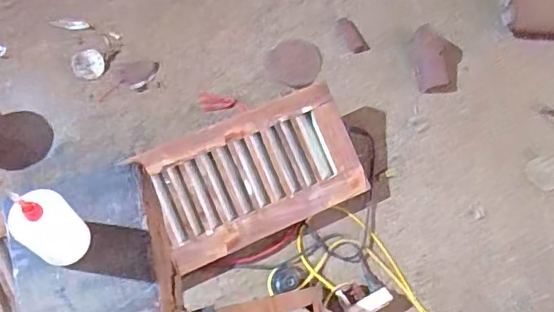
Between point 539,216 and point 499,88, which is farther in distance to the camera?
point 499,88

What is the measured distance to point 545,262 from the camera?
1.29 metres

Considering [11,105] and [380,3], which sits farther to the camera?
[380,3]

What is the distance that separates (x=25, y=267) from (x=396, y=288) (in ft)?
2.87

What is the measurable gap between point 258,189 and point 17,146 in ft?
2.07

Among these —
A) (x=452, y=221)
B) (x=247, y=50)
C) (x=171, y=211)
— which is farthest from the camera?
(x=247, y=50)

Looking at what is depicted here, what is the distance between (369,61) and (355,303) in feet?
2.18

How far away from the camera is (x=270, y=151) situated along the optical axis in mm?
1271

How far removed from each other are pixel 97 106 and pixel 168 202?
13.21 inches

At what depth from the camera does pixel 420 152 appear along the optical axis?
1403 millimetres

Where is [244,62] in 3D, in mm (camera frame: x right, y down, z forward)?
(-85, -246, 1450)

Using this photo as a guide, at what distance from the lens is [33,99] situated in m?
1.36

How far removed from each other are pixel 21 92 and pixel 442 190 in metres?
1.06

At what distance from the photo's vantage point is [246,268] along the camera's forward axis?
4.105ft

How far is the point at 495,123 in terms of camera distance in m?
1.44

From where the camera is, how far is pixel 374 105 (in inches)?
56.75

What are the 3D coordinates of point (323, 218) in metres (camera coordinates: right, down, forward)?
(0.108, 0.146, 1.291)

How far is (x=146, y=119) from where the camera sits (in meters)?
1.38

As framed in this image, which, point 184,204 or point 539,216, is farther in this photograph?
point 539,216

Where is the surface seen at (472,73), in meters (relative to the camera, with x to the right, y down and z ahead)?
(0.536, -0.225, 1.513)

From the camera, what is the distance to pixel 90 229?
1.908ft

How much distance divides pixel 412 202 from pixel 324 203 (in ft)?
0.74

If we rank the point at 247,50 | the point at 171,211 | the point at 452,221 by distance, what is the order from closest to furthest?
the point at 171,211, the point at 452,221, the point at 247,50
